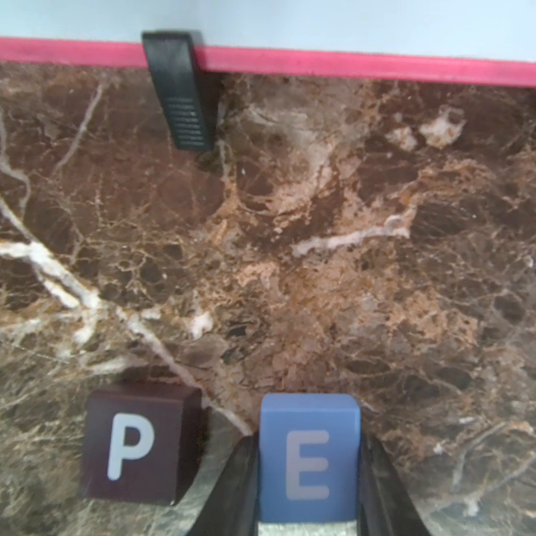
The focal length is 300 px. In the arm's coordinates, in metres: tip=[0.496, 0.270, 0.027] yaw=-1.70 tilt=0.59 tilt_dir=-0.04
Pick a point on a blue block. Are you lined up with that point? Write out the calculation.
Blue block: at (309, 425)
Where the gripper would land: (308, 447)
Error right in the image: about 0.001 m
Error up in the image: about 0.009 m
Image right, in the arm's axes = (cos(yaw), sin(yaw)) = (cos(-1.70), sin(-1.70)) = (-0.129, -0.992)
Image up, in the arm's axes = (-sin(yaw), cos(yaw)) = (0.992, -0.129)
Move = error right * image right + error up * image up = 0.001 * (-0.129, -0.992) + 0.009 * (0.992, -0.129) = (0.009, -0.002) m
Target = tip + move = (0.496, 0.270) + (0.009, -0.002) = (0.505, 0.268) m
Length of the move = sqrt(0.009^2 + (-0.002)^2) = 0.009 m
Lined up (within 0.02 m)? 0.009 < 0.02, so yes
